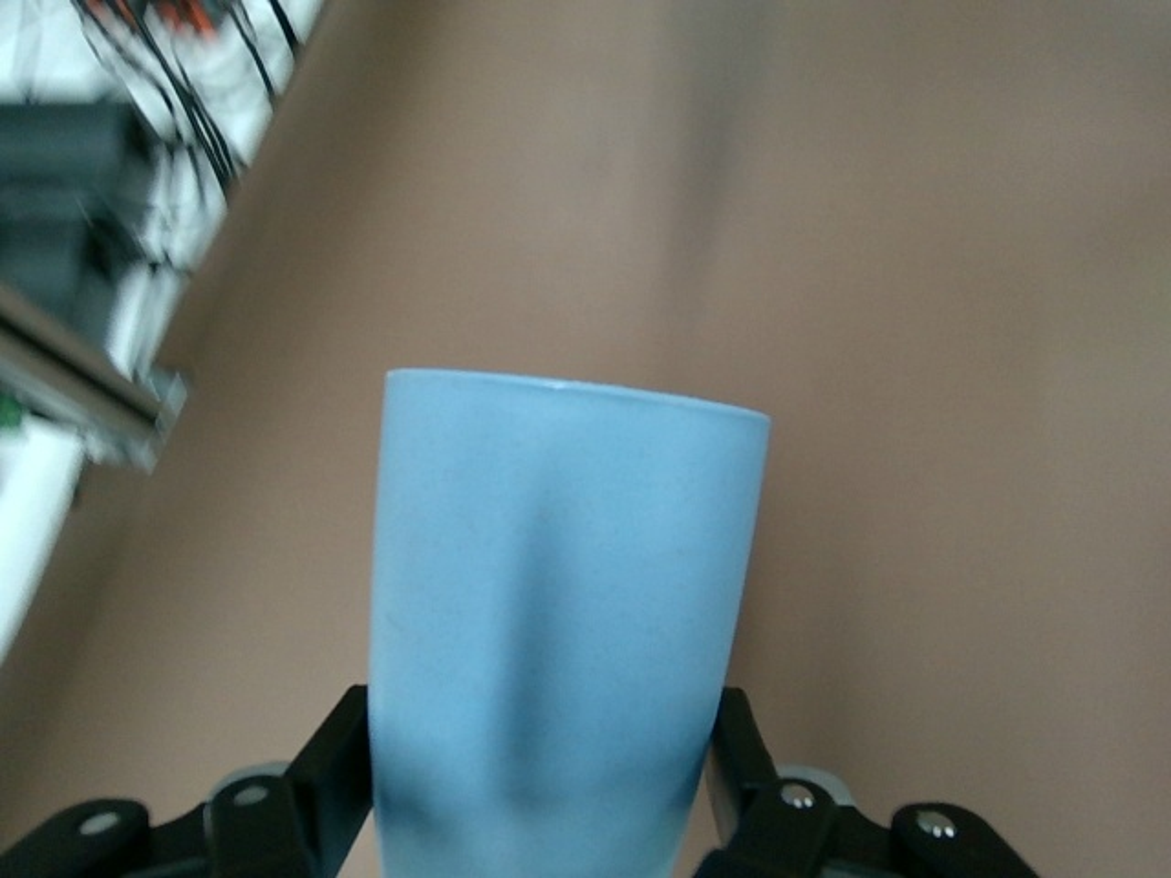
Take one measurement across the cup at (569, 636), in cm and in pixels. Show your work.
Actual size ≈ 6.2 cm
Opposite edges: (373, 619), (728, 650)
Apparent size = √((728 − 373)² + (650 − 619)²) = 356 px
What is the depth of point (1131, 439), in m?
0.519
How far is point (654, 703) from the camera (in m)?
0.115
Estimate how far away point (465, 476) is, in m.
0.103
